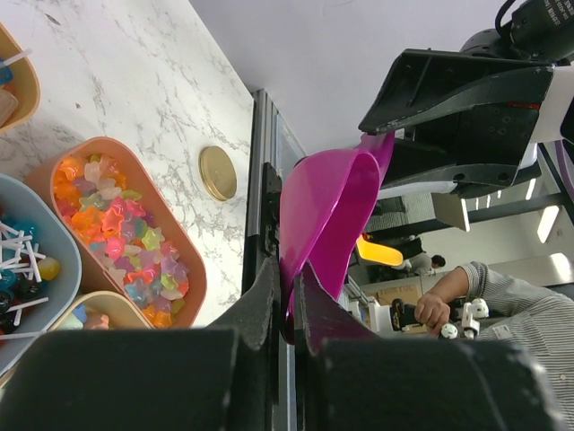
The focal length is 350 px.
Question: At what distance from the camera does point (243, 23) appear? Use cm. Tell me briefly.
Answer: Point (243, 23) appears at a camera distance of 67.3 centimeters.

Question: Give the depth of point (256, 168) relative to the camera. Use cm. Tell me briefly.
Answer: Measured from the camera, point (256, 168) is 69.9 centimeters away.

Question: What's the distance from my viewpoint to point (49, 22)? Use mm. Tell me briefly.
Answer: The camera is separated from point (49, 22) by 319 millimeters.

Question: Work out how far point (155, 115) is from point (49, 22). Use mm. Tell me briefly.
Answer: The Euclidean distance from point (155, 115) to point (49, 22) measures 135 millimeters.

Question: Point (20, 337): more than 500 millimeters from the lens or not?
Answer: No

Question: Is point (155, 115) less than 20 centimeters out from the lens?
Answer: No

